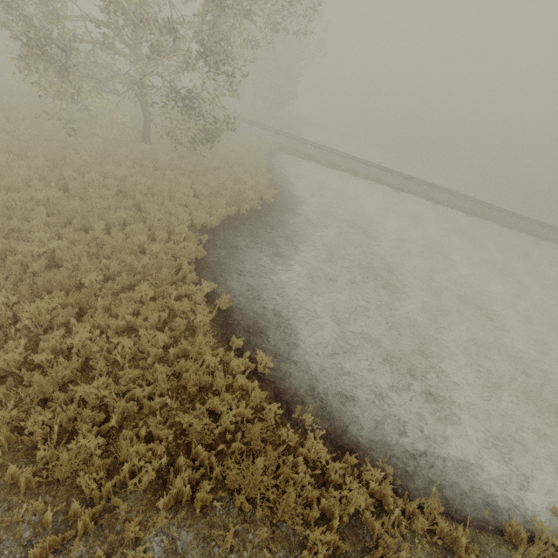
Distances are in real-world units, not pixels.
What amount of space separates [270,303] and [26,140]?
1330 centimetres

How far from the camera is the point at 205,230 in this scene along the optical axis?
11.1 m

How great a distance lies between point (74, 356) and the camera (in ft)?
17.9

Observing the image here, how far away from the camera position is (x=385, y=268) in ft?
45.3

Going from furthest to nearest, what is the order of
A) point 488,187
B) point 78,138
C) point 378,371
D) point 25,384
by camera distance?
1. point 488,187
2. point 78,138
3. point 378,371
4. point 25,384

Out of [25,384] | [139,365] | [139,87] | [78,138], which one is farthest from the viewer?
[78,138]

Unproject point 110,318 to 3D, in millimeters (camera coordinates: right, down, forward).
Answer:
(-3874, 911, 6406)

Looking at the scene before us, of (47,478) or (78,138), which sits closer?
(47,478)

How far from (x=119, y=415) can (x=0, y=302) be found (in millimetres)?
3437

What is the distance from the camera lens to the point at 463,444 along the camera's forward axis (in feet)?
23.7

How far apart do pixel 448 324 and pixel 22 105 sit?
910 inches

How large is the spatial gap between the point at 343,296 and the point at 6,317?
947 centimetres

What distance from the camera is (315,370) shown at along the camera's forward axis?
749cm

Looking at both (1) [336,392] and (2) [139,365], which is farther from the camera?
(1) [336,392]

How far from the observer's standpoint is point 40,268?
6.87 m

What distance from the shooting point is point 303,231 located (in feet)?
45.8

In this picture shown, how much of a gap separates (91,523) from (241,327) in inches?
186

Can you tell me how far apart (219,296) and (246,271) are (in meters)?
1.79

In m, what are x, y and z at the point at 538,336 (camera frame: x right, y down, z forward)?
(12.32, 2.75, 13.25)

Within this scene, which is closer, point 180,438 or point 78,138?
point 180,438

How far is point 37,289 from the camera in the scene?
6711 mm

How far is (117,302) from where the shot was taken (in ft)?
23.4
